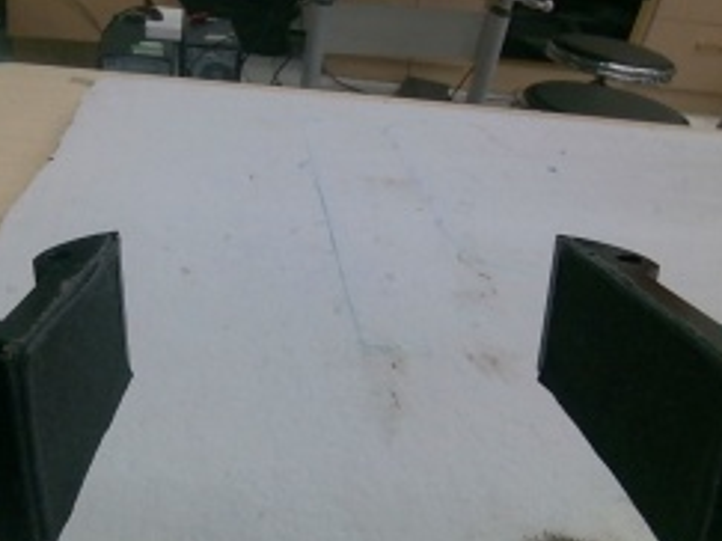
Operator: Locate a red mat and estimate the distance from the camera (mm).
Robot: I can't answer that: there isn't a red mat in the photo.
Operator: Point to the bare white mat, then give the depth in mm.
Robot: (343,334), 232 millimetres
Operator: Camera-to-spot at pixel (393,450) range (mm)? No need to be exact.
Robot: 191 millimetres
